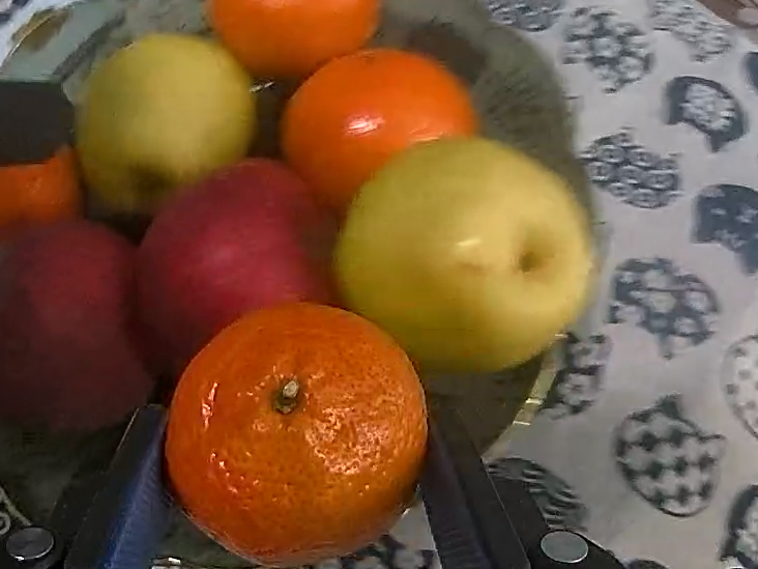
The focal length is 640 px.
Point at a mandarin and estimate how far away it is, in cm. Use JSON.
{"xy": [297, 429], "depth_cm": 9.4}
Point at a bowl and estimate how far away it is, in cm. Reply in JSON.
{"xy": [530, 81], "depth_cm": 20.2}
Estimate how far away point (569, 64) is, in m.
0.246
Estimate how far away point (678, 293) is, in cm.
19.3
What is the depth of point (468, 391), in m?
0.162
